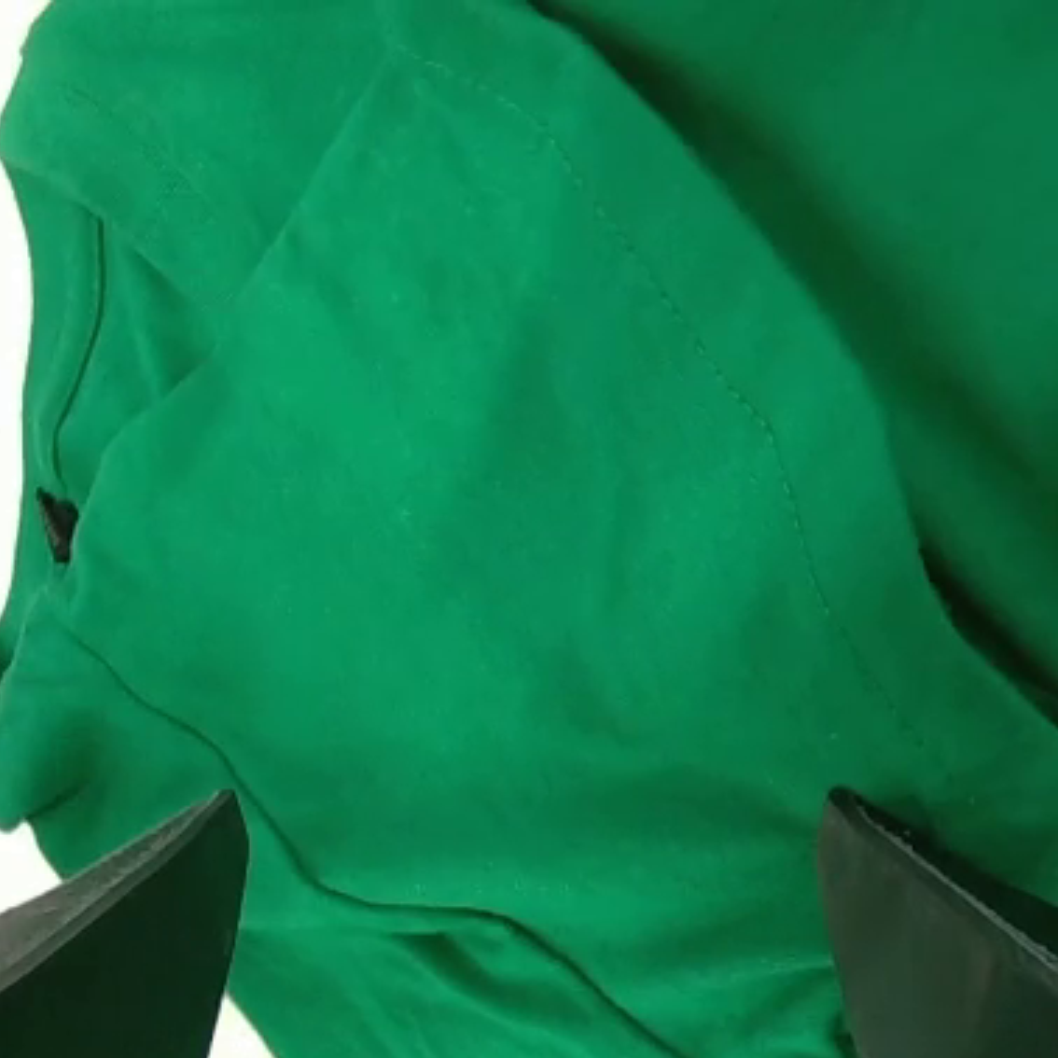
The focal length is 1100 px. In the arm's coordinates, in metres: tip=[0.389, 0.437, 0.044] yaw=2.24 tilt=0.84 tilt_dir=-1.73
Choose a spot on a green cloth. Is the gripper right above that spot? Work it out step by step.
Green cloth: pixel (614, 426)
Spot straight below the gripper: (623, 776)
Error right in the image ~ -0.001 m
Error up in the image ~ 0.052 m
Image right, in the arm's axes = (cos(yaw), sin(yaw)) = (cos(2.24), sin(2.24)) = (-0.620, 0.784)
Image up, in the arm's axes = (-sin(yaw), cos(yaw)) = (-0.784, -0.620)
Move = error right * image right + error up * image up = -0.001 * (-0.620, 0.784) + 0.052 * (-0.784, -0.620) = (-0.040, -0.033) m
New position = tip + move = (0.389, 0.437) + (-0.040, -0.033) = (0.349, 0.404) m
Distance to move = sqrt((-0.040)**2 + (-0.033)**2) = 0.052 m
Lined up (within 0.02 m)? 0.052 >= 0.02, so no
